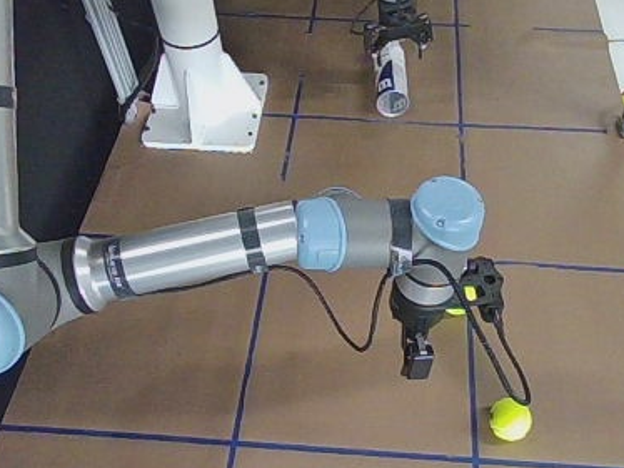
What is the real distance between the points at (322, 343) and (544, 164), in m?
0.67
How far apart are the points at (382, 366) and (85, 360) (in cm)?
53.4
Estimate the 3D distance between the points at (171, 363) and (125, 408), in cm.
10.6
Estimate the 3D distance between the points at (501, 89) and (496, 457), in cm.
93.6
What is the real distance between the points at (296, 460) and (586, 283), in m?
0.65
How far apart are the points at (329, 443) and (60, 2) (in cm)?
105.0
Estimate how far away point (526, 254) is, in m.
1.25
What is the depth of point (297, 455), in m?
1.01
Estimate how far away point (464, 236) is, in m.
0.62
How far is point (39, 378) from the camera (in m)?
1.09
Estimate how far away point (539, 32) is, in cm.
166.9
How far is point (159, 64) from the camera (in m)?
1.38
